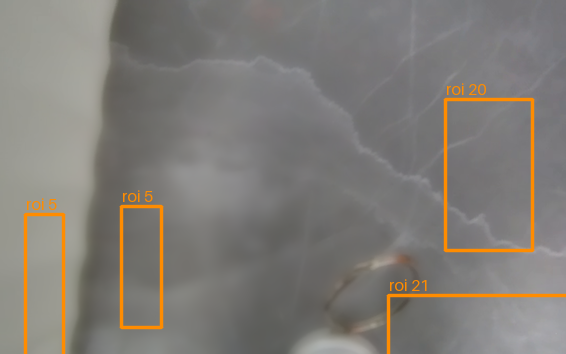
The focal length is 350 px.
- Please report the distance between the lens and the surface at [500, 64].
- 0.091m
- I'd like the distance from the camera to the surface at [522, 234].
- 0.088m
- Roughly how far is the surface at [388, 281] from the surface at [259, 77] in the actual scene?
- 0.061m
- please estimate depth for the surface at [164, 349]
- 0.095m
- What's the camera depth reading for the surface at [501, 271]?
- 0.087m
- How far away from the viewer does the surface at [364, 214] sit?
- 0.092m
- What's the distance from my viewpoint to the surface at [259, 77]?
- 0.097m
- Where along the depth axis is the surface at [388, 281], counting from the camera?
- 0.090m
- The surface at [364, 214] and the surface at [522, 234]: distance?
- 0.042m
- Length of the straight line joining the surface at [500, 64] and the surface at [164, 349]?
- 0.115m
